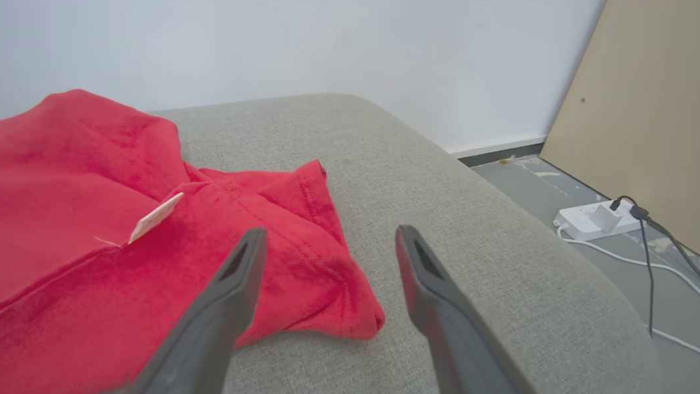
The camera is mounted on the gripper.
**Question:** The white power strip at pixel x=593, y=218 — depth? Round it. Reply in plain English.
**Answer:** 80 centimeters or so.

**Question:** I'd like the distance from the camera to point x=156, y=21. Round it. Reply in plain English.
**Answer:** That's 49 centimeters.

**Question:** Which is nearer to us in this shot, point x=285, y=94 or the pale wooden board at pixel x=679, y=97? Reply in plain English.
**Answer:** Point x=285, y=94, I think.

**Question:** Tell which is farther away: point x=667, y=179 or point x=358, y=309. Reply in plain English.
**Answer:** My answer is point x=667, y=179.

